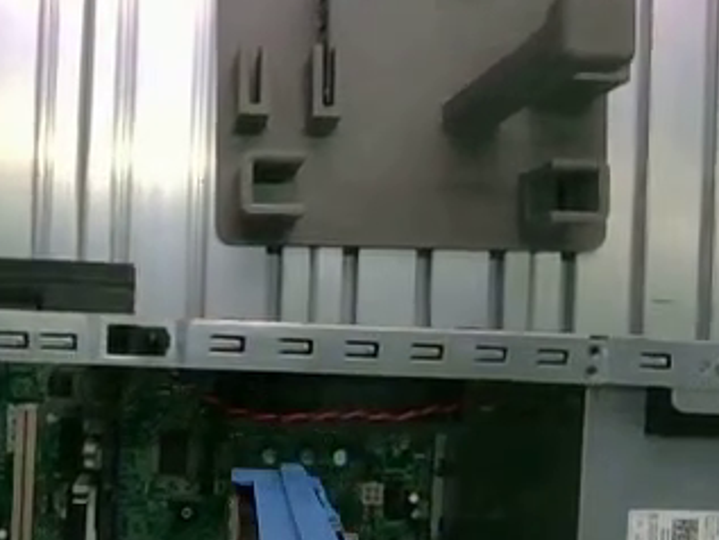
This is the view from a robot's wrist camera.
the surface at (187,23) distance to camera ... 469 mm
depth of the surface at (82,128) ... 453 mm
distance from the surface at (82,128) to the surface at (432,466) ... 247 mm
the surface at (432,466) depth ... 460 mm
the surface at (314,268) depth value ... 474 mm
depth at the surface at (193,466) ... 433 mm
